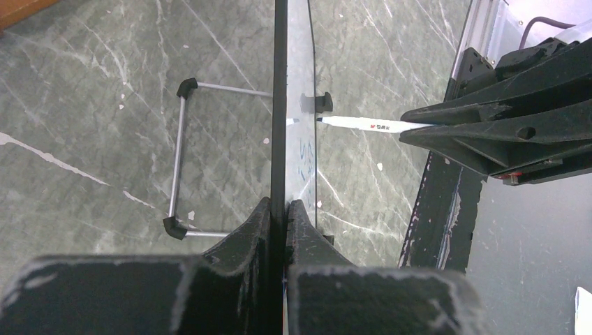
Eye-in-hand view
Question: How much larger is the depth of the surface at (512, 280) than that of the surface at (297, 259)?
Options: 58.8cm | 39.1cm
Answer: 39.1cm

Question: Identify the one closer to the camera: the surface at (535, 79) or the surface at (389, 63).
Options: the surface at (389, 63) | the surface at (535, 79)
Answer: the surface at (535, 79)

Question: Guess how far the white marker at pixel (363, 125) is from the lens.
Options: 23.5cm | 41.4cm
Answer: 23.5cm

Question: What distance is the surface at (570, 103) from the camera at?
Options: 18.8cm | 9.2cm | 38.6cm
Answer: 18.8cm

